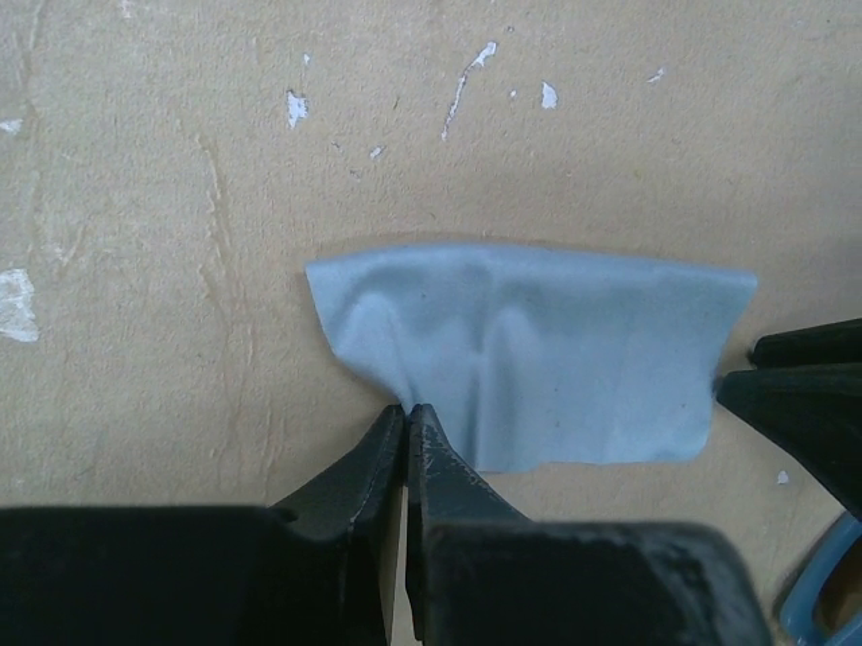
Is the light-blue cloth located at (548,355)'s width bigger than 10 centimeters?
No
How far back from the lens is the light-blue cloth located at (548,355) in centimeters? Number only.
16.0
